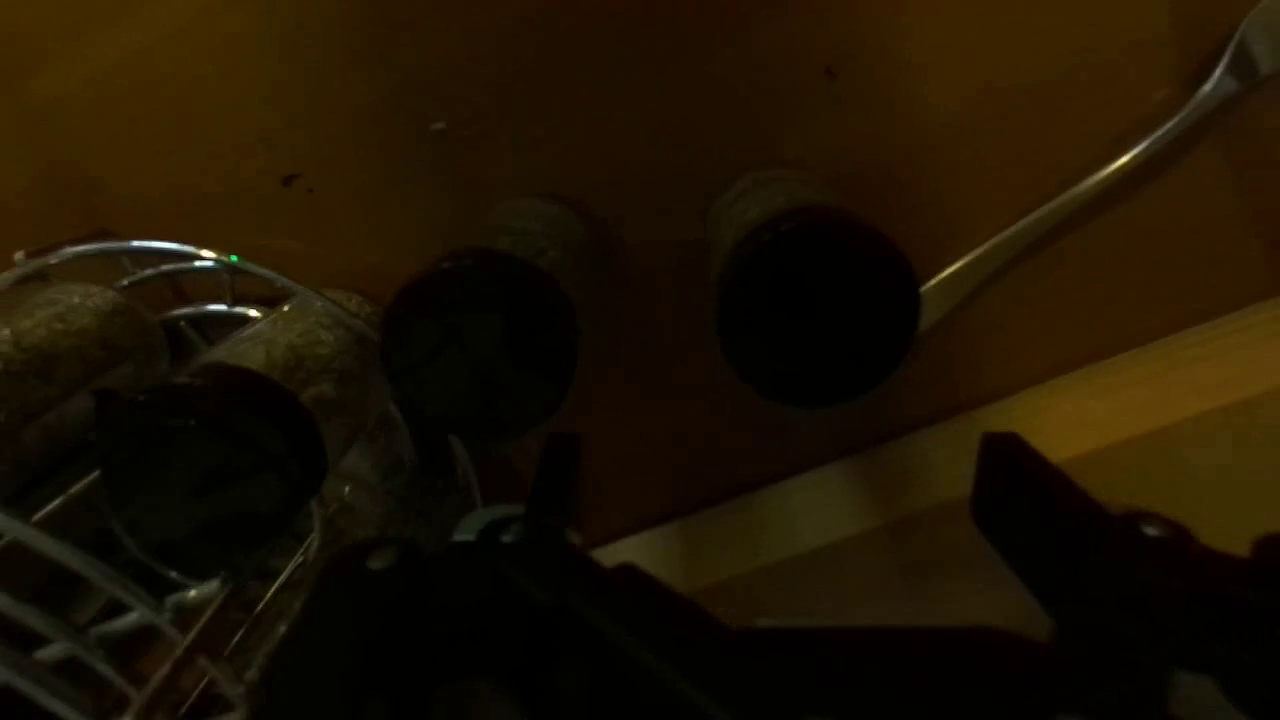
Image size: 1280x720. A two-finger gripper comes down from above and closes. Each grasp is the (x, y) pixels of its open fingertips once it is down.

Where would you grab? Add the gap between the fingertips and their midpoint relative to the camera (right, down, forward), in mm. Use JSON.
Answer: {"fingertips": [[679, 343], [919, 208]], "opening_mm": 66, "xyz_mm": [37, -21, 180]}

